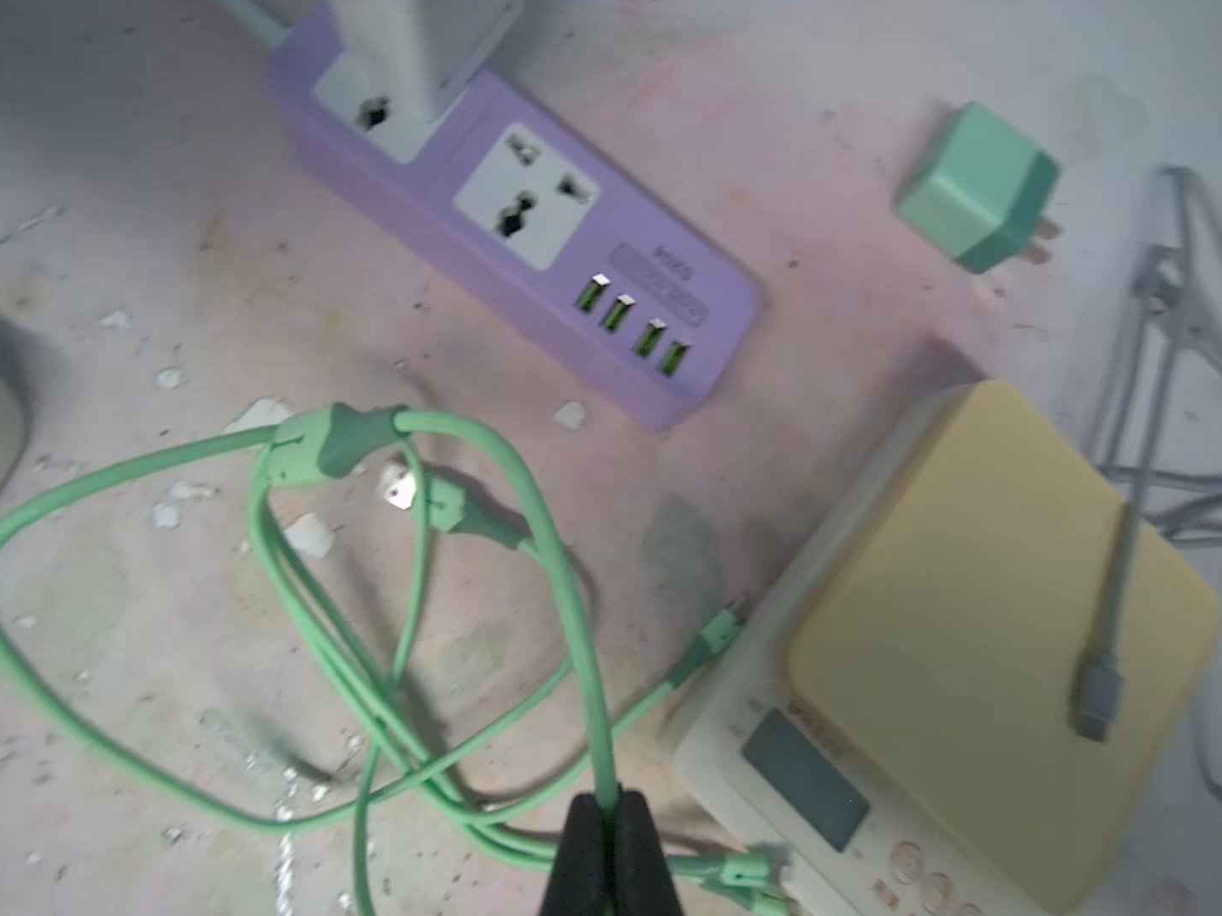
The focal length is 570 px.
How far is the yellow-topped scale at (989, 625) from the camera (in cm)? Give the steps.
True size ≈ 17.6 cm
Opposite edges: (800, 900), (1122, 500)
Apparent size = √((1122 - 800)² + (900 - 500)²) = 514 px
Distance from the camera = focal length · true size / apparent size = 570 · 17.6 / 514 = 19.5 cm
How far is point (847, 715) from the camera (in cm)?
18.4
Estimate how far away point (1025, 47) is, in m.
0.270
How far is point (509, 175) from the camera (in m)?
0.181
